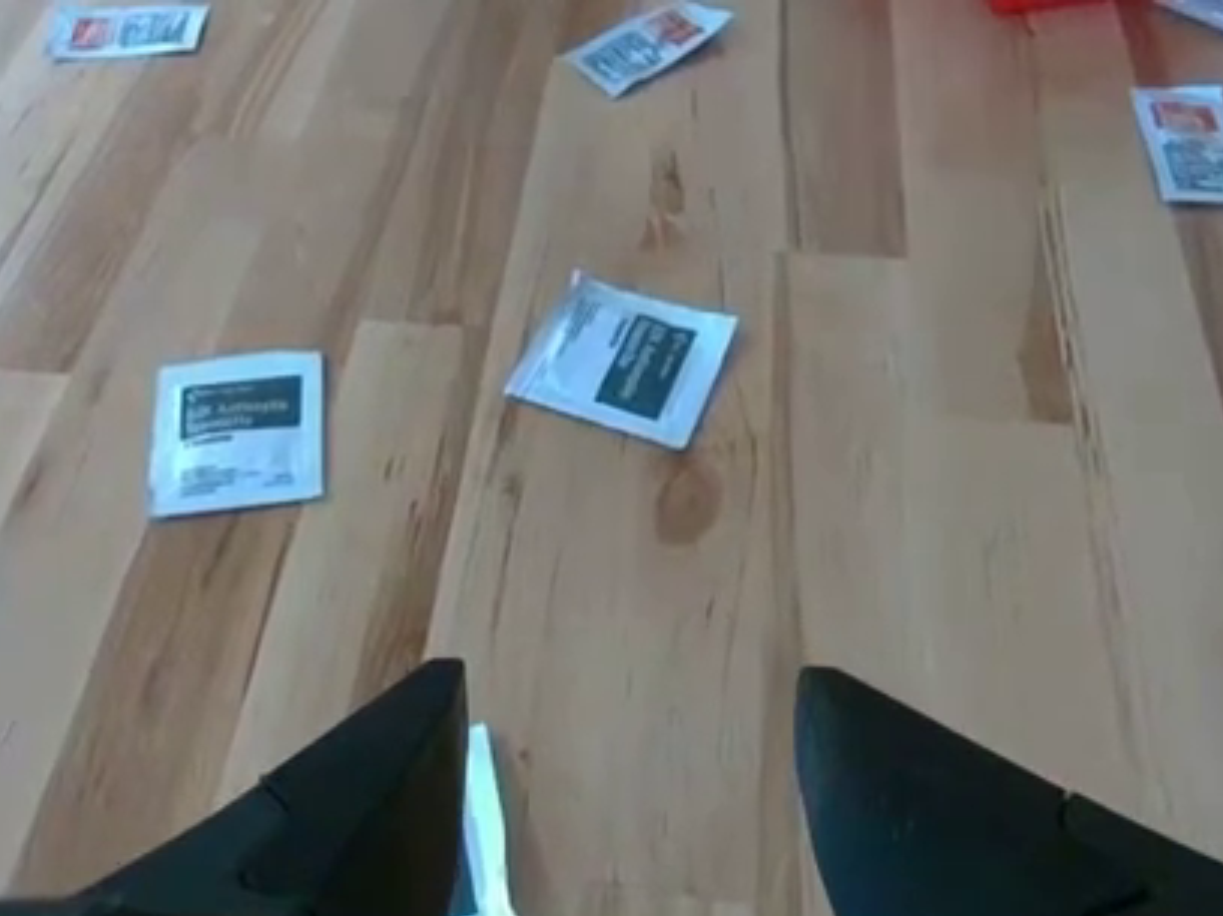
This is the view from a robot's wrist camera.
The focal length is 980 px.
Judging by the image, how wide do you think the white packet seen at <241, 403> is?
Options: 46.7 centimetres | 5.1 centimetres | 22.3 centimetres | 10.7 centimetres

5.1 centimetres

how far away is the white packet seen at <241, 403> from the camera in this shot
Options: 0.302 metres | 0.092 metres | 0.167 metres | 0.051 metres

0.302 metres

